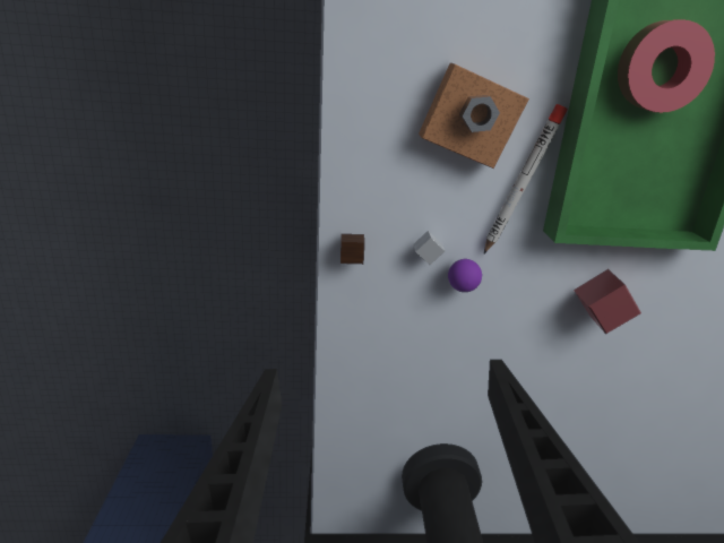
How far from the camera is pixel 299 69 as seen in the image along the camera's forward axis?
3.906 feet

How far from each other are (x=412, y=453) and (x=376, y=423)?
0.060m

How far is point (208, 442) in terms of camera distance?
1.571 meters

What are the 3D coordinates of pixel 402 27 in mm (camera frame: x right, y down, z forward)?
(32, -193, 420)

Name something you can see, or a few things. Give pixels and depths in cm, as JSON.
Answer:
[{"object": "tray", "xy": [671, 152], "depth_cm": 46.3}, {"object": "block", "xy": [352, 249], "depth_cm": 47.4}, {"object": "pen", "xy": [525, 174], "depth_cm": 46.1}, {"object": "ball", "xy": [465, 275], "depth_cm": 47.8}, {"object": "box", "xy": [455, 129], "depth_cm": 43.2}, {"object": "nut", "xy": [490, 115], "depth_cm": 41.8}]

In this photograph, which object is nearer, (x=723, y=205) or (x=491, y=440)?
(x=723, y=205)

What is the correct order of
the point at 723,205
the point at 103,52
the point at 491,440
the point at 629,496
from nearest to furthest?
the point at 723,205 < the point at 491,440 < the point at 629,496 < the point at 103,52

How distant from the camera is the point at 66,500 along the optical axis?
5.547ft

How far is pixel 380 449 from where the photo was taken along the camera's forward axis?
59.6 centimetres

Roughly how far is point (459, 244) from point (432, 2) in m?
0.206

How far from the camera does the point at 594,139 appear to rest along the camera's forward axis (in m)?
0.457

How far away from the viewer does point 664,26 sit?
40.4cm

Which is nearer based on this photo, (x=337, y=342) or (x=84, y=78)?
(x=337, y=342)

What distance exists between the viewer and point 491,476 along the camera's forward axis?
0.619 metres

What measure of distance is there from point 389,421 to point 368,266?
0.187 meters

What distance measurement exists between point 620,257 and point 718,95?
16.0cm

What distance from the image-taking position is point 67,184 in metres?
1.284

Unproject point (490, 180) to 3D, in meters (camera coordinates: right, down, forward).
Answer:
(0.115, -0.081, 0.473)
